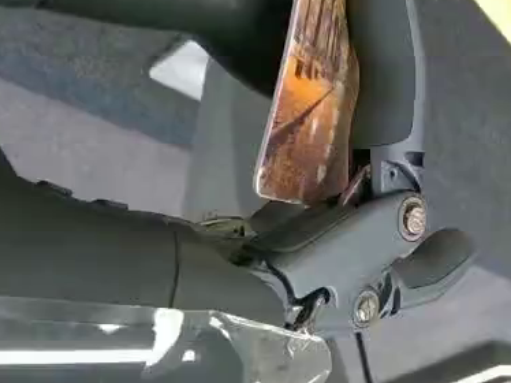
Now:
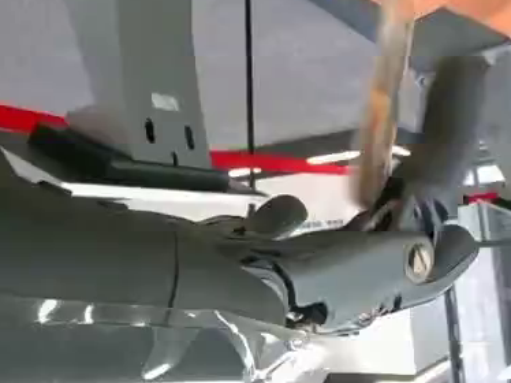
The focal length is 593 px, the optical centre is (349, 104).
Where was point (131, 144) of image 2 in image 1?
out of view
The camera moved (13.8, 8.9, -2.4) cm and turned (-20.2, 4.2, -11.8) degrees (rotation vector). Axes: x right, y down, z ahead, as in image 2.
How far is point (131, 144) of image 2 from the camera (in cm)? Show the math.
Same point in image 1: out of view, so can't triangulate
Estimated depth ≈ 89.9 cm
